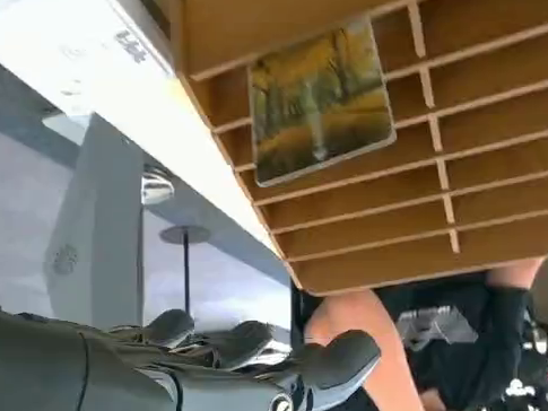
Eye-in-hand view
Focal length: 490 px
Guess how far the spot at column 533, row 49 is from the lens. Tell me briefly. About 21.8 cm from the camera.
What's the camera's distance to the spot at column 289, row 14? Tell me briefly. I'd say 20.7 cm.
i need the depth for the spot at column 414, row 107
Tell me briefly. It's roughly 22.7 cm from the lens.
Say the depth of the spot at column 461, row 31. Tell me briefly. The depth is 20.7 cm.
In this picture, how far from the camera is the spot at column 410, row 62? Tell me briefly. Roughly 20.9 cm.
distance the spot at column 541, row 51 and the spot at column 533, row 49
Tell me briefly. Roughly 0.3 cm in a straight line.
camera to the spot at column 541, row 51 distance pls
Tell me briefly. It's roughly 21.6 cm from the lens.
